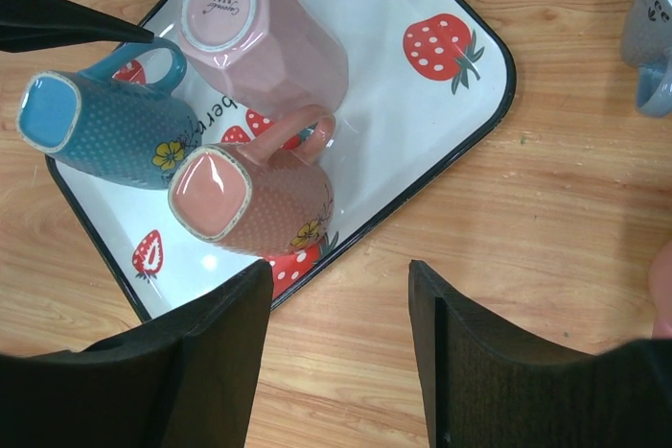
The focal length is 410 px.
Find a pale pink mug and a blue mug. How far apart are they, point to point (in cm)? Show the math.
Pale pink mug: pixel (250, 196), depth ≈ 22.4 cm
Blue mug: pixel (112, 126), depth ≈ 27.3 cm
Offset in the image plane ≈ 11.6 cm
Depth offset = 27.3 - 22.4 = 4.9 cm
Total distance = sqrt(offset in the image plane^2 + depth offset^2) = sqrt(11.6^2 + 4.9^2) = 12.6 cm
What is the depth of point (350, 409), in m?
0.315
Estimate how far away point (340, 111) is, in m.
0.319
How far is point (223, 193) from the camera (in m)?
0.228
